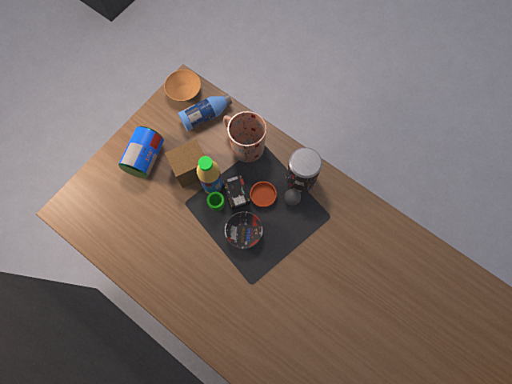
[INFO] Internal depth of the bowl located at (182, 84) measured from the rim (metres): 0.031
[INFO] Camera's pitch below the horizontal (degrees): 72
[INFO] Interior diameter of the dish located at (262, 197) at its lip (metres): 0.059
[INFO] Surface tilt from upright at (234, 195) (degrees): 90
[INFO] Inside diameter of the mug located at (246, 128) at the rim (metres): 0.084
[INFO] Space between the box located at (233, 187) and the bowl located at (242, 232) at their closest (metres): 0.019
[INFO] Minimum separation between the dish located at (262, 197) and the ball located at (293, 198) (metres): 0.019
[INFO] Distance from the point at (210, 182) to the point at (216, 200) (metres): 0.083
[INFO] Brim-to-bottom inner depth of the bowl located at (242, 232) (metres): 0.027
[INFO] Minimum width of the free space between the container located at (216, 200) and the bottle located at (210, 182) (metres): 0.007
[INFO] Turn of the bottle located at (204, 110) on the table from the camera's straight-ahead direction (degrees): 61
